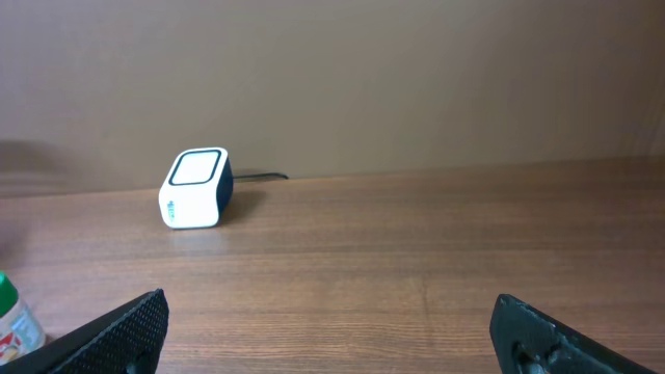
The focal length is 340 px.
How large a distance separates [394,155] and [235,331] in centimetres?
40.5

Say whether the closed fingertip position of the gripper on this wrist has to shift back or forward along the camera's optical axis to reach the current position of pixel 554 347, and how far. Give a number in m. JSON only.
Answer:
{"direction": "back", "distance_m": 0.026}

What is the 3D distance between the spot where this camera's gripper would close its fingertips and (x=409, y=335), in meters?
0.243

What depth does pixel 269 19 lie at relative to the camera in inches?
20.46

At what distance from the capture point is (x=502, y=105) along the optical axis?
55.8 centimetres

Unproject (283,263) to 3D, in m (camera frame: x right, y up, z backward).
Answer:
(-0.057, -0.095, -0.414)

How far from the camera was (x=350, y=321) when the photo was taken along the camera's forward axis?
324mm

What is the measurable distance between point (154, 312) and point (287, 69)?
0.518 metres

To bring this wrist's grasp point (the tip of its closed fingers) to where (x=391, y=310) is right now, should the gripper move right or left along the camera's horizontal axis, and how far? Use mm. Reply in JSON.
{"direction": "right", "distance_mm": 61}

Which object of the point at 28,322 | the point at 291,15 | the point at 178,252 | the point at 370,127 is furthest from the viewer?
the point at 370,127

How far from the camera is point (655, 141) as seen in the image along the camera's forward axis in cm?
56.9

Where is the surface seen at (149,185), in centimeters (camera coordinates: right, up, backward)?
(-36.1, 0.1, -67.2)

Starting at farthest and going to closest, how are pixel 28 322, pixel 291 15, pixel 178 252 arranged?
pixel 291 15, pixel 178 252, pixel 28 322

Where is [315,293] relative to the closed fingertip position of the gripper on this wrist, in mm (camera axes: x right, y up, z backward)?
(-15, -81, -268)

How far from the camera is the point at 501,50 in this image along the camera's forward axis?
0.519 m

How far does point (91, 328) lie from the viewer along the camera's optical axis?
0.069 meters

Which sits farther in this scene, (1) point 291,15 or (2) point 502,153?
(2) point 502,153

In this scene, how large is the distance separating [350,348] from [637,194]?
0.481 metres

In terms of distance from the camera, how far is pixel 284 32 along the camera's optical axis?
52.7cm

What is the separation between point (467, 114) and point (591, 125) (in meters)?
0.211

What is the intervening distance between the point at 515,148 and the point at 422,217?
0.252 meters

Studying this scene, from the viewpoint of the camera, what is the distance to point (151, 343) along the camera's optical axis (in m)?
0.086

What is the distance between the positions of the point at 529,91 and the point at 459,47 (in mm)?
140

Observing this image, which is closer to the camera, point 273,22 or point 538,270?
point 538,270

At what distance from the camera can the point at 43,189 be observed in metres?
0.692

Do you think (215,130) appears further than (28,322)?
Yes

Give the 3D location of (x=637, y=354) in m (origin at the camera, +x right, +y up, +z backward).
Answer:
(0.246, -0.135, -0.268)
